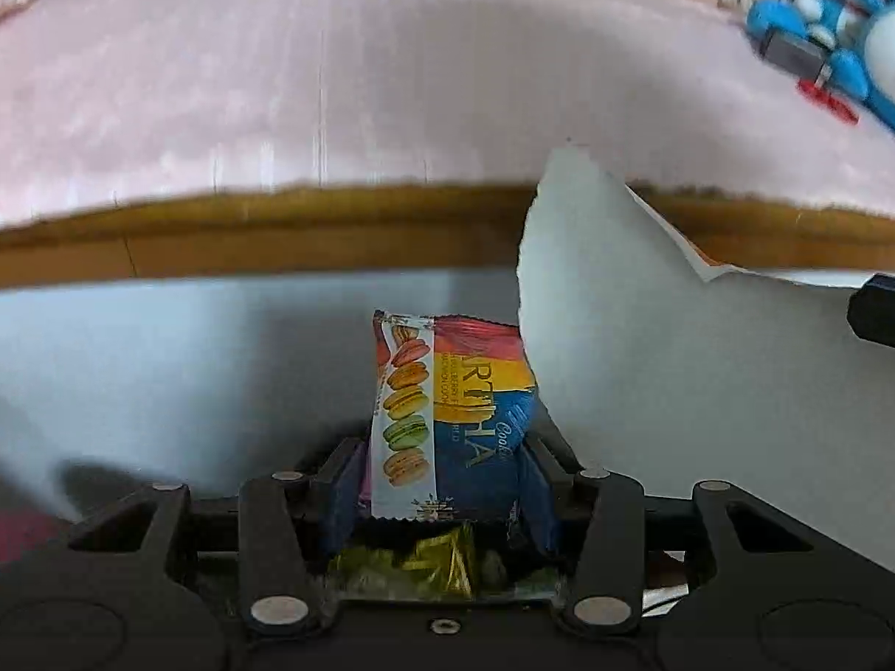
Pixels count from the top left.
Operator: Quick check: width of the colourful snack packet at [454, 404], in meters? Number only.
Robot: 0.04
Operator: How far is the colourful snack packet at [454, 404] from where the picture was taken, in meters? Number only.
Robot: 0.16
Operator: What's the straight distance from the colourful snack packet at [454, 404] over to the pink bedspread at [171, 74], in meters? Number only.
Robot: 0.26
